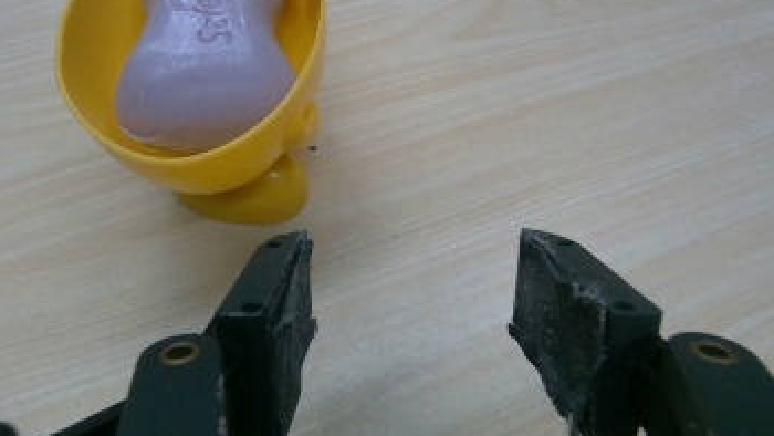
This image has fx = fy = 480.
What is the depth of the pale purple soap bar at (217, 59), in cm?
12.5
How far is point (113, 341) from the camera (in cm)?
14.3
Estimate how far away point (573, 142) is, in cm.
19.5
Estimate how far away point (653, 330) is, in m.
0.070
